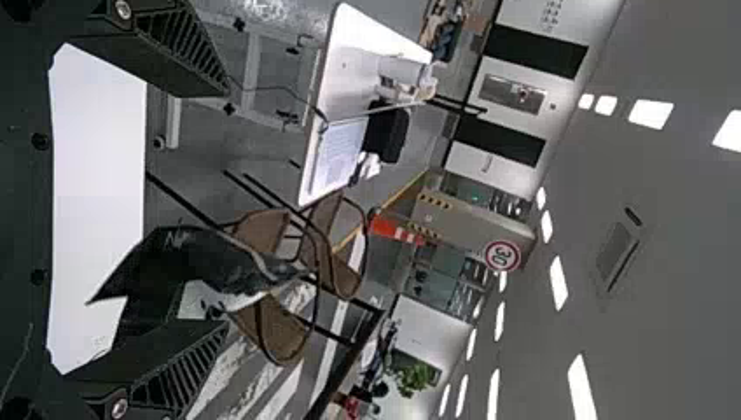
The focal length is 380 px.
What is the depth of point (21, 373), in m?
0.082
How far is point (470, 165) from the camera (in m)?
9.418
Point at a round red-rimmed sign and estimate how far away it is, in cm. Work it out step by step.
Location: (502, 258)
Edge pixels: (484, 256), (519, 256)
Apparent size = 519 - 484 = 35 px
Real size ~ 42.6 cm
Depth = focal length * real size / apparent size = 380 * 42.6 / 35 = 462.5 cm
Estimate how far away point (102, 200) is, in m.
0.485
